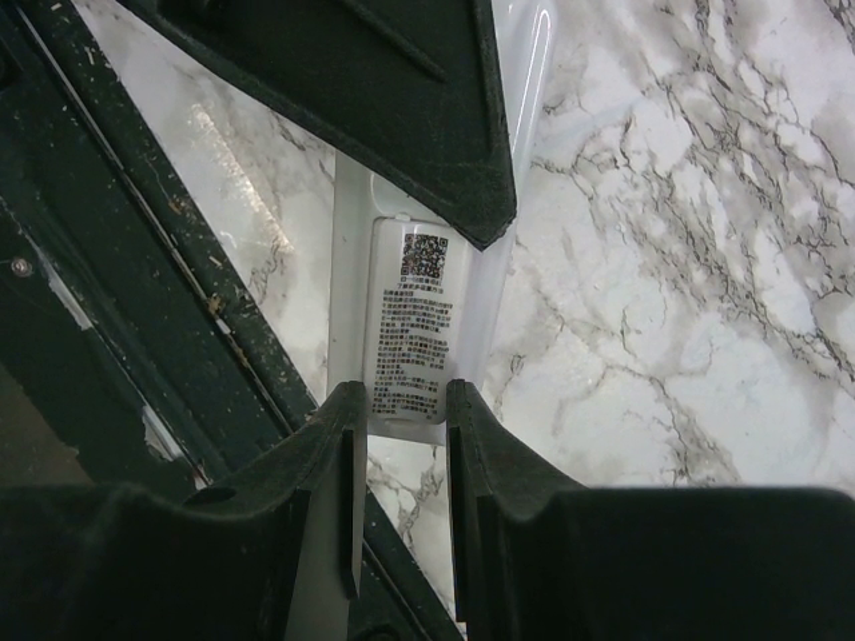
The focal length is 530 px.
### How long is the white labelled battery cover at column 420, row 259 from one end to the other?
Somewhere around 5cm.

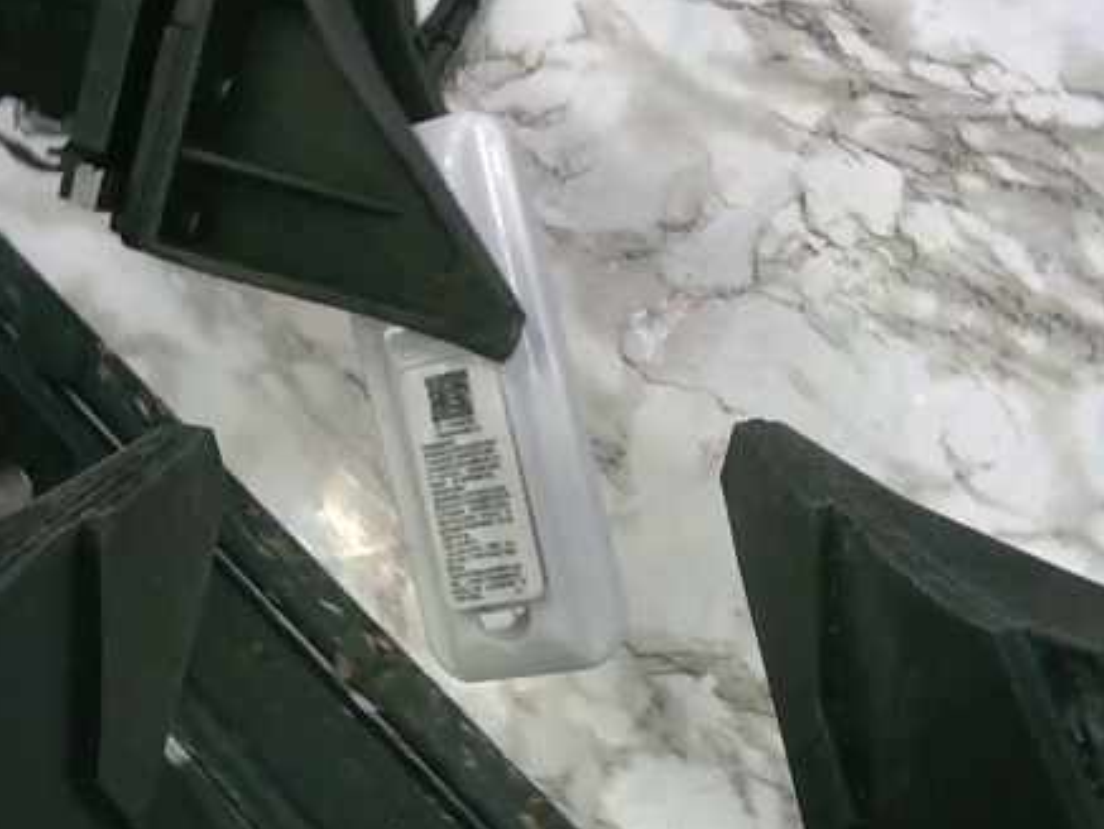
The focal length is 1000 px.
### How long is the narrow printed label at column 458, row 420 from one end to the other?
Somewhere around 5cm.

